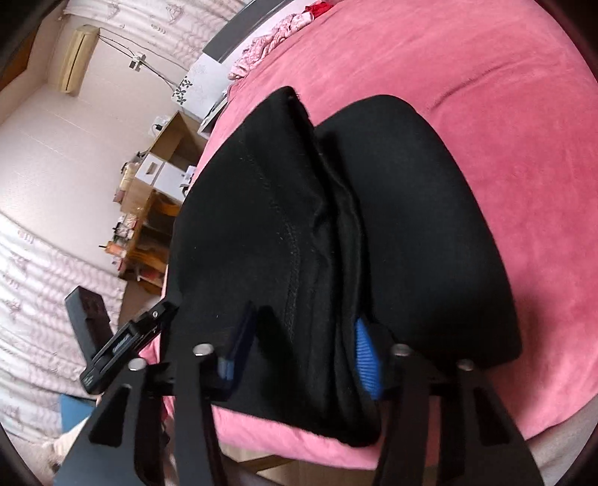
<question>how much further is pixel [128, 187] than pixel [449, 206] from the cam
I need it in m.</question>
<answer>Measured from the camera, pixel [128, 187] sits behind pixel [449, 206] by 1.17 meters.</answer>
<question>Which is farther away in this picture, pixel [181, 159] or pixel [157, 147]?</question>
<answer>Of pixel [181, 159] and pixel [157, 147], the more remote from the camera is pixel [181, 159].</answer>
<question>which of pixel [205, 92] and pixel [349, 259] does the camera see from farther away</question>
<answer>Checking pixel [205, 92] against pixel [349, 259], the farther from the camera turns out to be pixel [205, 92].</answer>
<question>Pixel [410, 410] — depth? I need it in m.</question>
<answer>Measured from the camera, pixel [410, 410] is 0.05 meters away.</answer>
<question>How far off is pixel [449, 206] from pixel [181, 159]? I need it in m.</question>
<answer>A string stretched from pixel [181, 159] to pixel [449, 206] would measure 2.44 meters.</answer>
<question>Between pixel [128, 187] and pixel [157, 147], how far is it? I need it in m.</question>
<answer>Pixel [157, 147] and pixel [128, 187] are 0.45 meters apart.</answer>
